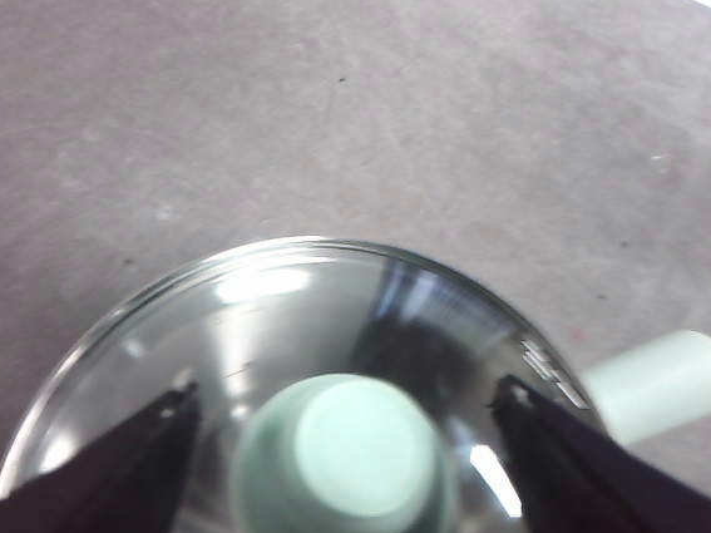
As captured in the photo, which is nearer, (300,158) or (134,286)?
(134,286)

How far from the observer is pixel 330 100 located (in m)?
0.43

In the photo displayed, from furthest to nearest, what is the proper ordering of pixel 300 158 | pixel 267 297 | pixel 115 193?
pixel 300 158 → pixel 115 193 → pixel 267 297

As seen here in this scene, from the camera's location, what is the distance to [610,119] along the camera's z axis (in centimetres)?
46.3

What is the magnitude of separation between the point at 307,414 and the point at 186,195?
0.924 feet

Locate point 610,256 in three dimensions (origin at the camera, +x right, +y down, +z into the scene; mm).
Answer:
(171, -7, 386)

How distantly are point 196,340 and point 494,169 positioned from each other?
30.5 cm

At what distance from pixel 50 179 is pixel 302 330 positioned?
263mm

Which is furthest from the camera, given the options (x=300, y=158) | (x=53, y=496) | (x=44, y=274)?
(x=300, y=158)

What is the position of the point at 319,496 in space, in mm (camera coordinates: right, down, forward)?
(-7, 41, 103)

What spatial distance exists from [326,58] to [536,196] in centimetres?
19.9

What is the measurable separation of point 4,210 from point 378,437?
320 mm

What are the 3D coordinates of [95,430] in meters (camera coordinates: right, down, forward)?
(-0.067, 0.042, 0.148)

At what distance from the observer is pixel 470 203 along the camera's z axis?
15.51 inches

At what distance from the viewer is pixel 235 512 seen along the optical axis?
0.394ft

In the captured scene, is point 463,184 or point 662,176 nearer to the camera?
point 463,184

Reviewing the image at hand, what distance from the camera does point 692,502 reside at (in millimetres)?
75

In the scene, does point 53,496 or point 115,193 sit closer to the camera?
point 53,496

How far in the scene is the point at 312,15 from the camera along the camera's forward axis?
0.49 meters

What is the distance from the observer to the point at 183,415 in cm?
11.0

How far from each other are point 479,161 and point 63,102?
0.971 feet

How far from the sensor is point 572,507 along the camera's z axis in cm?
8.9

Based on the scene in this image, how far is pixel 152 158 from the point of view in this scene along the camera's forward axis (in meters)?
0.38
